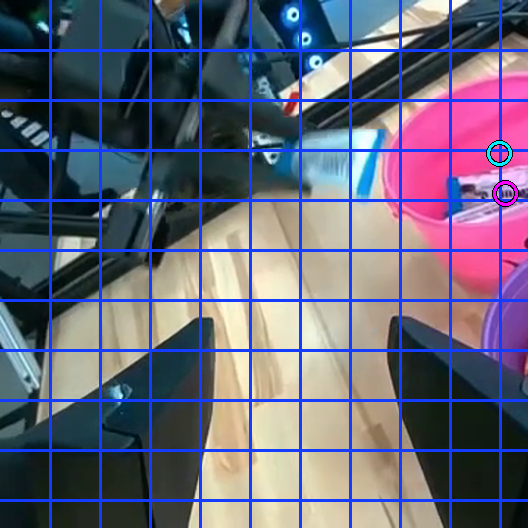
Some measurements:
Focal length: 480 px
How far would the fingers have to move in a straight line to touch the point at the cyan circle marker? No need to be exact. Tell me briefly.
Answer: Looks like 37 cm.
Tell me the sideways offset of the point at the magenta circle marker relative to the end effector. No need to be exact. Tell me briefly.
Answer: Around 19 cm to the right.
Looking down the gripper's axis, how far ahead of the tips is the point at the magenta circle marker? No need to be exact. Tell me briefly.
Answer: Looks like 30 cm.
